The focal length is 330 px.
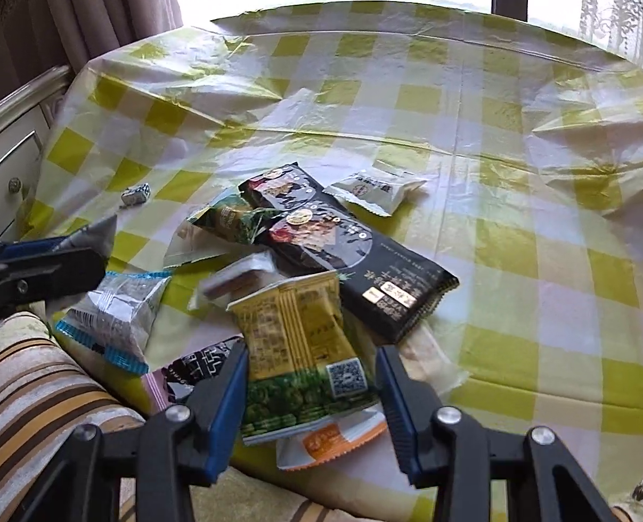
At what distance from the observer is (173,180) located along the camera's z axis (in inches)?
14.11

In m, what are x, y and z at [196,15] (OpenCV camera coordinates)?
(-0.285, -0.575, 0.561)

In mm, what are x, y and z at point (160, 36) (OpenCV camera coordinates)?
(-289, -409, 438)

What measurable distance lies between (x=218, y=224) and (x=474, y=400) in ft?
0.711

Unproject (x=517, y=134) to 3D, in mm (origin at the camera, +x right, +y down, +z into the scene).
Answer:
(238, -154, 325)

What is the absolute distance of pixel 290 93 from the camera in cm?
44.2

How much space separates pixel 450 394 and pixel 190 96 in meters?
0.475

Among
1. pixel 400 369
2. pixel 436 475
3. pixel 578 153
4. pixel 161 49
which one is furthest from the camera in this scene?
pixel 161 49

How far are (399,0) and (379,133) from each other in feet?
1.025

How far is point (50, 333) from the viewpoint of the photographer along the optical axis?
217 mm

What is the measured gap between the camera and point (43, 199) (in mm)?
325

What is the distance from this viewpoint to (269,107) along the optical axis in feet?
1.428

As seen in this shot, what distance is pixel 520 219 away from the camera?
0.835 feet

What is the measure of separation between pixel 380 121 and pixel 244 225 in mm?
240

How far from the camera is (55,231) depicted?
33.1 centimetres

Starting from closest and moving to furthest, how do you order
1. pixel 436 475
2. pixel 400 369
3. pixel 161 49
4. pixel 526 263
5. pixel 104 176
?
1. pixel 436 475
2. pixel 400 369
3. pixel 526 263
4. pixel 104 176
5. pixel 161 49

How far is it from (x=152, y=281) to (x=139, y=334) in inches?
2.18

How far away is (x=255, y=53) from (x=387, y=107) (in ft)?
0.899

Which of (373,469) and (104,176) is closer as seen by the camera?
(373,469)

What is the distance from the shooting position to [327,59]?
1.452ft

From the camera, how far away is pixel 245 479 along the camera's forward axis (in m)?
0.137

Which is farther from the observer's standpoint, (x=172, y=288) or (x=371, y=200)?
(x=371, y=200)

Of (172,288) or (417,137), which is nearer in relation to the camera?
(172,288)
